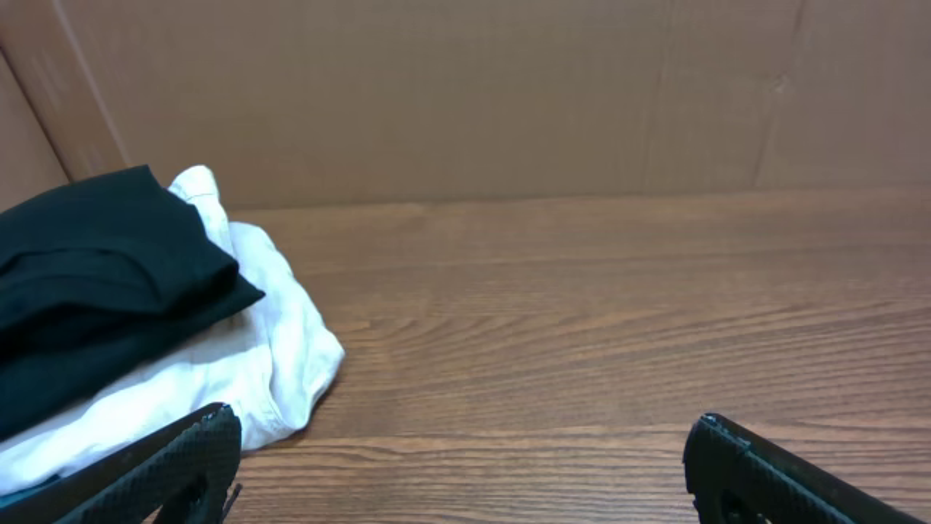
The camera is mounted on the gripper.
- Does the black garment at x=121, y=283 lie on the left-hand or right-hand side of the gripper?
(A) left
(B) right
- (A)
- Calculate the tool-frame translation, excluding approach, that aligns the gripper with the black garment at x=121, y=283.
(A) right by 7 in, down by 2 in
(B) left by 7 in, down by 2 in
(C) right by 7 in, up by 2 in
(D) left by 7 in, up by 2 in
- (B)
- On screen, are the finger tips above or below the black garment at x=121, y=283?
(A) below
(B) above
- (A)
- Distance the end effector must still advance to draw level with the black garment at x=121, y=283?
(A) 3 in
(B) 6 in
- (B)
